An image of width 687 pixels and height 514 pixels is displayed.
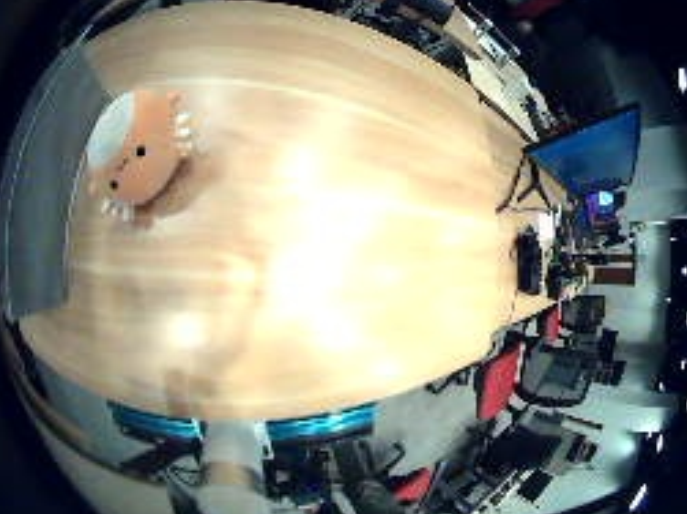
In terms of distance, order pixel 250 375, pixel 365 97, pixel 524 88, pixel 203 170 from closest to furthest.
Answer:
pixel 203 170, pixel 250 375, pixel 365 97, pixel 524 88

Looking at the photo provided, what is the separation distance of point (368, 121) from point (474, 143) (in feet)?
0.980

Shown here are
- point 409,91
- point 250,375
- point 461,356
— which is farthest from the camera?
point 461,356

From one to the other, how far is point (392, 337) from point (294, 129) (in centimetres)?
34.2

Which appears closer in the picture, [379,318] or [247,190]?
[247,190]

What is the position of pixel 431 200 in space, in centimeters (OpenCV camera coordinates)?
(15.4, -9.7, 33.5)

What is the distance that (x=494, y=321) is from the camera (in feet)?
1.579

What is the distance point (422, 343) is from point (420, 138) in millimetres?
372

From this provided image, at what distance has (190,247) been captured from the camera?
21.4 cm

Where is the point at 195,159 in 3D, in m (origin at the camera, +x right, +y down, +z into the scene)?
(-0.189, -0.117, 0.209)

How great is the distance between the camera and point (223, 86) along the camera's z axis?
0.687ft

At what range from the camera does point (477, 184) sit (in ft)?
1.266

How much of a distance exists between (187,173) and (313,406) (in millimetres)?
357

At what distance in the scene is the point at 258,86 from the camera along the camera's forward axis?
228 millimetres

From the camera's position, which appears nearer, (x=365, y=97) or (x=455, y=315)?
(x=365, y=97)

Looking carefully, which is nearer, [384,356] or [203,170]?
[203,170]

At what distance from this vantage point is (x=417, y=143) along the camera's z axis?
32.4cm

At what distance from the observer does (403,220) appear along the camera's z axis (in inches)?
12.36

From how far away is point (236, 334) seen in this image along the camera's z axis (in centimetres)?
23.5

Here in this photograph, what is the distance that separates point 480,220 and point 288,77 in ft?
1.506

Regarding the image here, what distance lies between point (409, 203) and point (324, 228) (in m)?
0.149

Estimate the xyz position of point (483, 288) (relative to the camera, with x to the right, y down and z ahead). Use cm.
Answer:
(30.2, 7.5, 39.1)

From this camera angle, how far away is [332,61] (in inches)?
10.38
